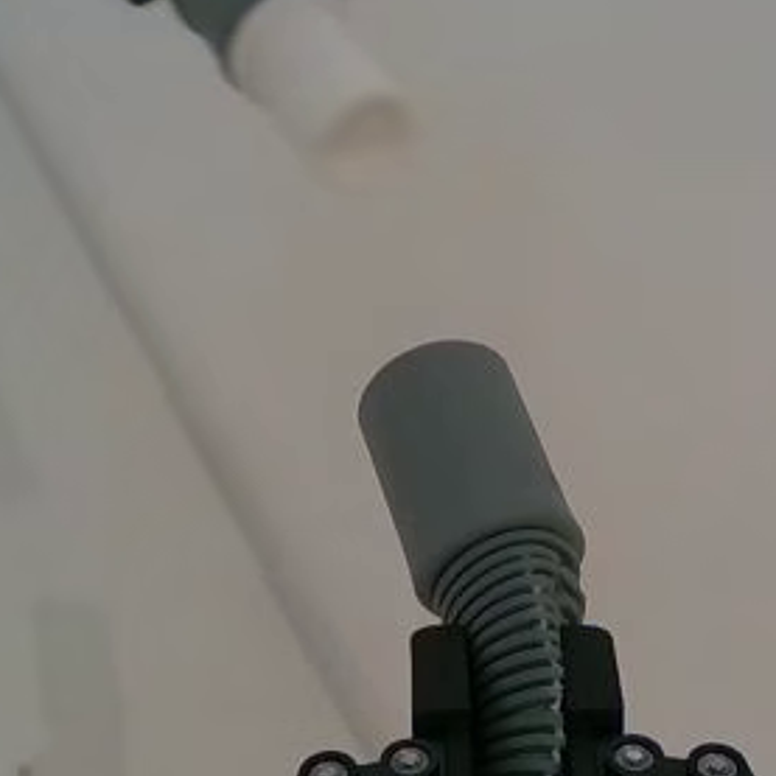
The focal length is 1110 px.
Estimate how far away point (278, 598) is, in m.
0.438
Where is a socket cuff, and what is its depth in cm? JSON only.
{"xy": [463, 460], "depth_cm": 17.5}
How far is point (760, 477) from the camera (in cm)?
42.7
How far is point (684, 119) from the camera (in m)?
0.493
